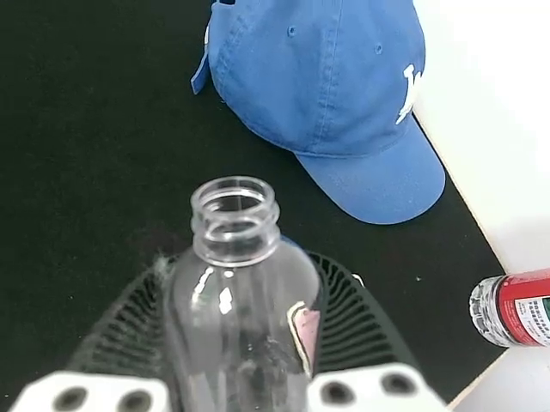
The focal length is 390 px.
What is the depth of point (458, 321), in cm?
34.2
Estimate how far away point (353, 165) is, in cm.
32.9
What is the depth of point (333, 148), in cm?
30.8
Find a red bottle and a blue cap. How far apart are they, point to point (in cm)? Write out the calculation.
Red bottle: pixel (515, 310), depth ≈ 30.5 cm
Blue cap: pixel (319, 94), depth ≈ 27.9 cm
Difference across the image ≈ 22.5 cm
Depth difference = 30.5 - 27.9 = 2.6 cm
Total distance = sqrt(difference across the image^2 + depth difference^2) = sqrt(22.5^2 + 2.6^2) = 22.6 cm
